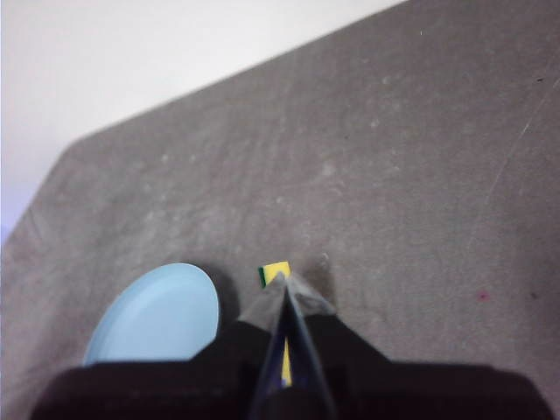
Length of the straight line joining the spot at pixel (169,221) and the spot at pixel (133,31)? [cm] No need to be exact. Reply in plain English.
Taking depth into account, the spot at pixel (169,221) and the spot at pixel (133,31) are 40cm apart.
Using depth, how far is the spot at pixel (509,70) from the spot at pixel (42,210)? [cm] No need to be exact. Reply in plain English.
The spot at pixel (509,70) and the spot at pixel (42,210) sit about 90cm from each other.
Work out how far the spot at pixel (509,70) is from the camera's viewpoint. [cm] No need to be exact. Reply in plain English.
In this image, the depth of the spot at pixel (509,70) is roughly 46cm.
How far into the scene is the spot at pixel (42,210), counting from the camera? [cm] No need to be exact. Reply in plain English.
The z-distance from the camera to the spot at pixel (42,210) is 86cm.
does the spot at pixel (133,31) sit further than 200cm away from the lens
No
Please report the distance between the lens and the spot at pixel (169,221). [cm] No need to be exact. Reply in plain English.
Relative to the camera, the spot at pixel (169,221) sits at a depth of 61cm.
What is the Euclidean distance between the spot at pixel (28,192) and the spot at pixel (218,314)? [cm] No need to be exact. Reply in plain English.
The spot at pixel (28,192) and the spot at pixel (218,314) sit about 84cm from each other.
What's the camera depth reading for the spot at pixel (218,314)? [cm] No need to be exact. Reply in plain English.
Seen from the camera, the spot at pixel (218,314) lies at a depth of 44cm.
